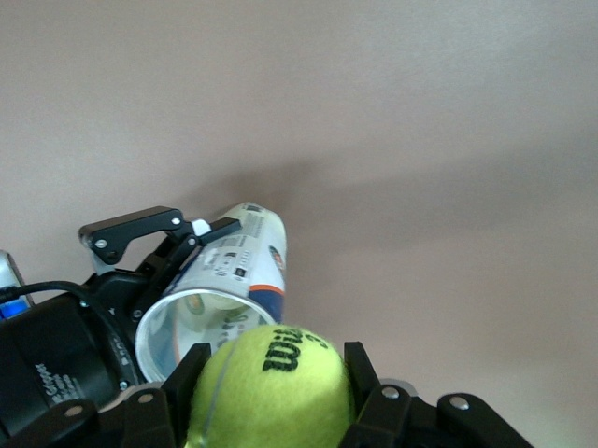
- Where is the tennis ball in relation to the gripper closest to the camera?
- The tennis ball is between the black fingers of the gripper closest to the camera.
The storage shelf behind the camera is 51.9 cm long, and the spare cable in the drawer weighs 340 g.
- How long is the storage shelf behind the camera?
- The storage shelf behind the camera is 51.9 cm long.
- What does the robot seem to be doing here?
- It seems to be moving a tennis ball into or out of a cup-like container that another gripper is holding.
- How far does the camera sit from the spot at pixel [333, 385]?
- Approximately 12.0 centimeters.
- At what distance from the camera does the ball at [271, 388] appear?
- That's 11.2 centimeters.
- Where along the depth axis is the spot at pixel [455, 286], counting from the camera?
- Roughly 42.3 centimeters.
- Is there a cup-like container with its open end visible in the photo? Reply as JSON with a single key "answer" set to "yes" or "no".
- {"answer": "yes"}
